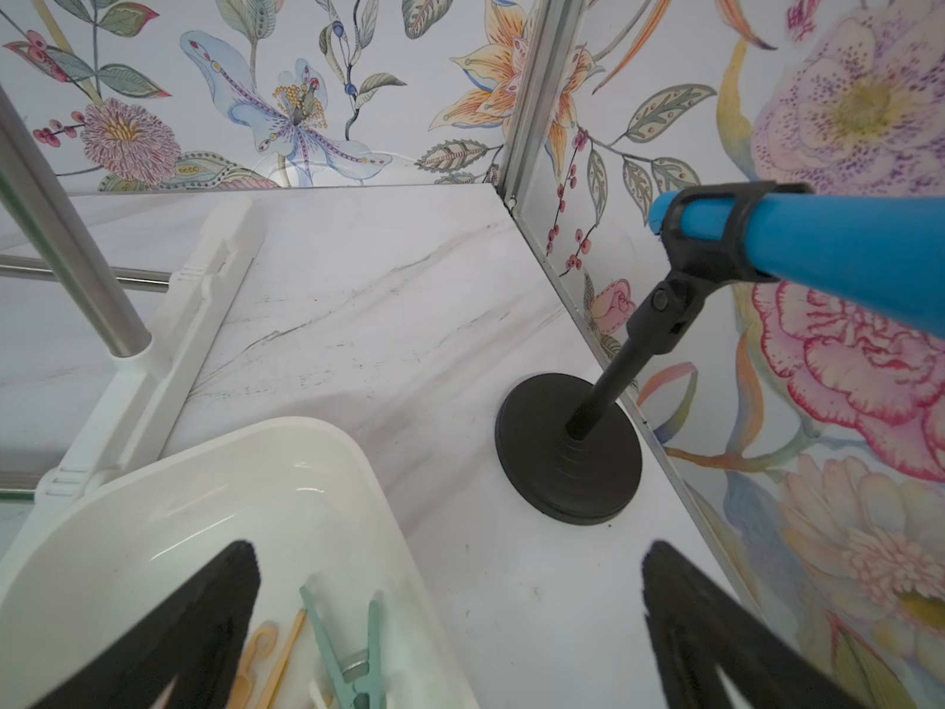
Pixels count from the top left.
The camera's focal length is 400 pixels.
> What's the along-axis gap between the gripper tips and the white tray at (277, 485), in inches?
Roughly 4.8 inches.
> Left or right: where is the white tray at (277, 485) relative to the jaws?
Easy: left.
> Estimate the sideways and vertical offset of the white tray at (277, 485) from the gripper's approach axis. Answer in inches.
Shift 4.3 inches left and 3.9 inches down.
